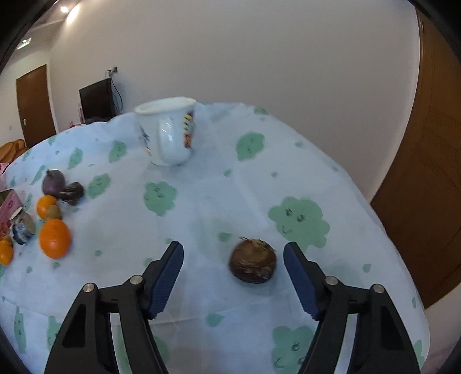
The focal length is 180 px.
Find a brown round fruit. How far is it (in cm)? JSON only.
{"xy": [253, 262], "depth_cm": 13.0}
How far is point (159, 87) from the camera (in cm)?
113.6
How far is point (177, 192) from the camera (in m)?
0.22
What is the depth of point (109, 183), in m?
0.22
